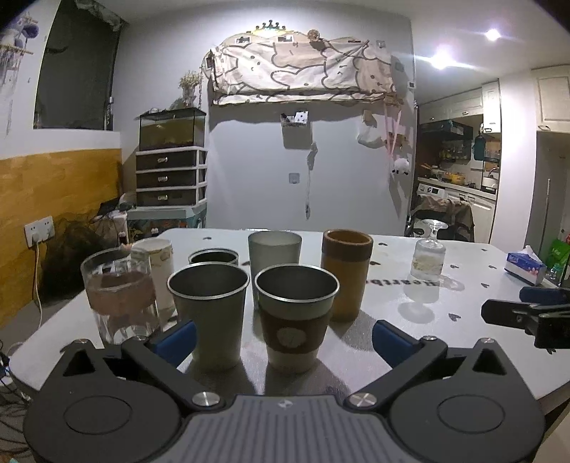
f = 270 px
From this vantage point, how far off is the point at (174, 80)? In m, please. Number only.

1.144

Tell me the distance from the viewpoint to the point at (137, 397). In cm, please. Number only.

5.9

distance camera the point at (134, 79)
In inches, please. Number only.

44.1

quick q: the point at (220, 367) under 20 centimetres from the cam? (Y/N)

N

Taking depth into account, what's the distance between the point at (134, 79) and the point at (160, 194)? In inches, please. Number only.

32.1

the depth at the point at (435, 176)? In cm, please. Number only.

294.4

